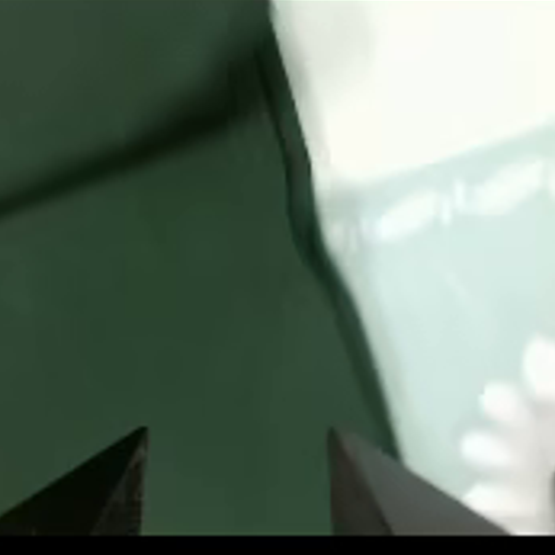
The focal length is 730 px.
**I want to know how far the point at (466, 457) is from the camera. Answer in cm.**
27.6 cm

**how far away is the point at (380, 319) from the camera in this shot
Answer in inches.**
11.0 in

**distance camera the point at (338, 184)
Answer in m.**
0.278 m

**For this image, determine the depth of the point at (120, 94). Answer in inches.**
11.9 in

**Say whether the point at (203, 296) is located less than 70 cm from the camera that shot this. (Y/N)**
Y

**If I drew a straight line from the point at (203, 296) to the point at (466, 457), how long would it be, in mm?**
122 mm

